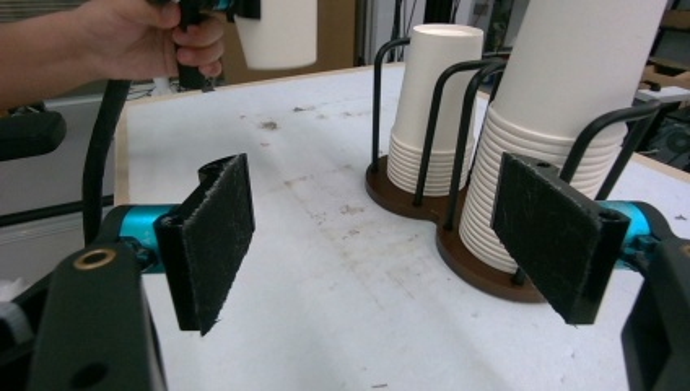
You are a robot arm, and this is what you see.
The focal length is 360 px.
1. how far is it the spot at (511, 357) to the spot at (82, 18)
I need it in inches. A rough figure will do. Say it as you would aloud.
fifteen inches
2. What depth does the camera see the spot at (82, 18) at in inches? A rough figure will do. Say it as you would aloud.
eleven inches
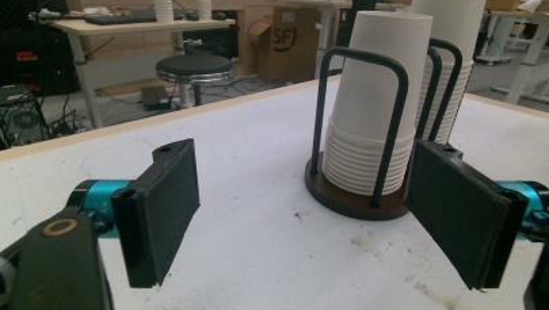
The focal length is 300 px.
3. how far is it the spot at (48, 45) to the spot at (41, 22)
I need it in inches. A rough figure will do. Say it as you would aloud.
thirty-seven inches
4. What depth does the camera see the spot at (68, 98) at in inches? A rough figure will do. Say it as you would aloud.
eighty-four inches
